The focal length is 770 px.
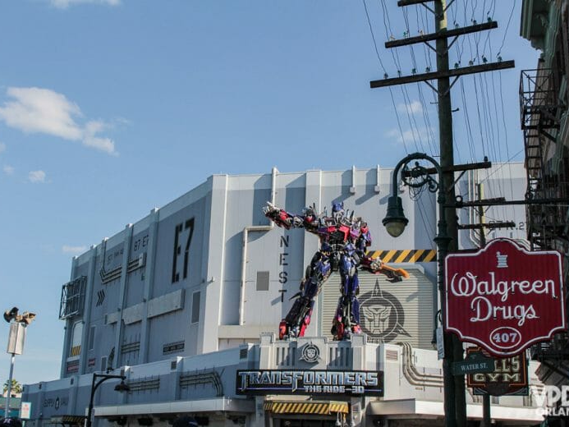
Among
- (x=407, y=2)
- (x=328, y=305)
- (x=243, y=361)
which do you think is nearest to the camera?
(x=407, y=2)

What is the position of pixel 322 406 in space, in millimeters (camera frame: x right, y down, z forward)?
(1484, 7565, 30065)

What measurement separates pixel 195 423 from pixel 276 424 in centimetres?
2539

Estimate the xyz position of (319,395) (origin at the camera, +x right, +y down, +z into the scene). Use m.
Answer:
(1.43, 7.37, 31.02)

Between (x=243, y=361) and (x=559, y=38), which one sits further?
(x=243, y=361)

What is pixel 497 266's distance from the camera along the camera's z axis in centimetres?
1168

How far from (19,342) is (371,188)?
963 inches

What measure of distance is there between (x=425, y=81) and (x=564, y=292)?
571cm

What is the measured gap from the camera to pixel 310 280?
111ft

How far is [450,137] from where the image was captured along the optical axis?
46.3 feet

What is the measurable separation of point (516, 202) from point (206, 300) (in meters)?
35.2

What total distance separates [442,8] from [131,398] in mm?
32839

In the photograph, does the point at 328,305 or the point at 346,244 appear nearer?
the point at 346,244

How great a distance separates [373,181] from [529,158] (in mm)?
21638

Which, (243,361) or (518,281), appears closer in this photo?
(518,281)

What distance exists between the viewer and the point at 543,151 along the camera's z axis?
79.4ft

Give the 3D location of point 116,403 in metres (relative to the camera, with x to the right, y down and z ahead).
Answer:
(-9.82, 11.09, 44.64)

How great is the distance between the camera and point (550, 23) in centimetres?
2176

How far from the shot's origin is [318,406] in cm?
3008

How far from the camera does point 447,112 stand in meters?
14.3

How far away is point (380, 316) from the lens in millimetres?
42884

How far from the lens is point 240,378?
105ft

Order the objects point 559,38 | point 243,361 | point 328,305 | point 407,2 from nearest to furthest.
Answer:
point 407,2 → point 559,38 → point 243,361 → point 328,305
